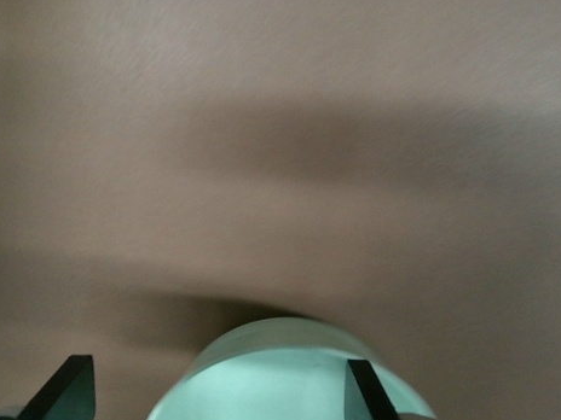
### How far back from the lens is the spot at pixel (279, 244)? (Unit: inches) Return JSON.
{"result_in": 8.0}

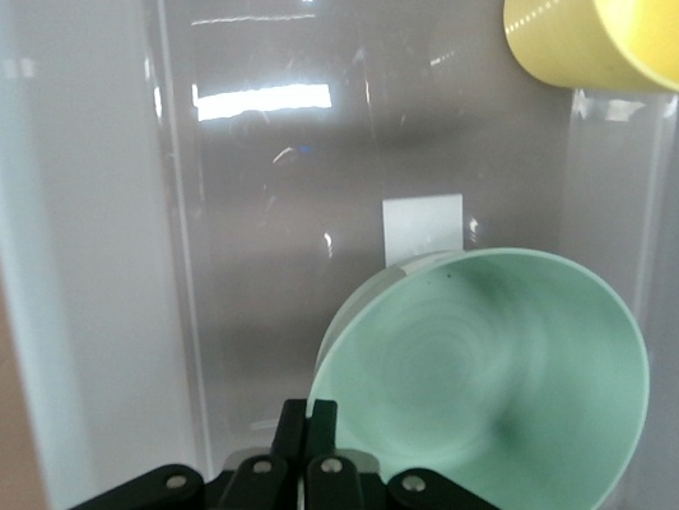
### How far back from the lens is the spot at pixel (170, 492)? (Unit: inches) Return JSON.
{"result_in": 4.1}

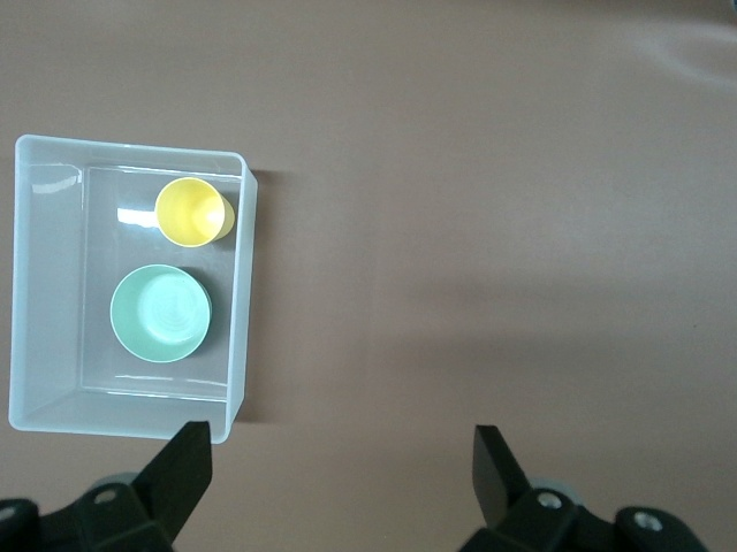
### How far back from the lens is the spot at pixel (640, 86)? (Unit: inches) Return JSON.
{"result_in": 22.9}

